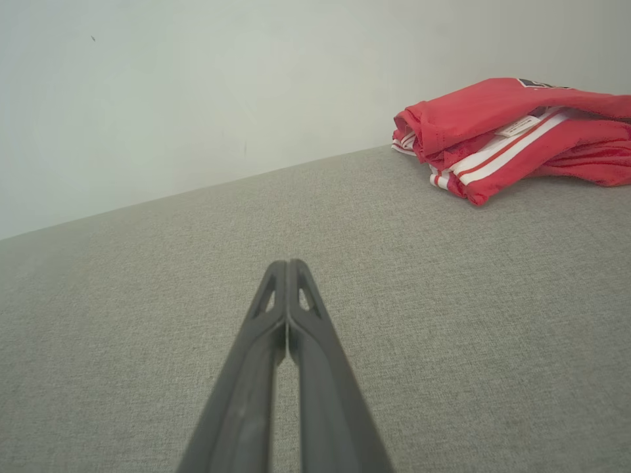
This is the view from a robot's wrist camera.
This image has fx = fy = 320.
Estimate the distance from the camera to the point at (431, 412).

Measured from the camera, the point at (431, 412) is 5.9 inches away.

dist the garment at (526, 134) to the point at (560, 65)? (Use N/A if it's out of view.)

The Euclidean distance from the garment at (526, 134) to the point at (560, 65) measures 18.0 inches.

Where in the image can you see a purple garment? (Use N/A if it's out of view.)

N/A

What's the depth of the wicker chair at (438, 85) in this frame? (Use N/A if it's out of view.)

N/A

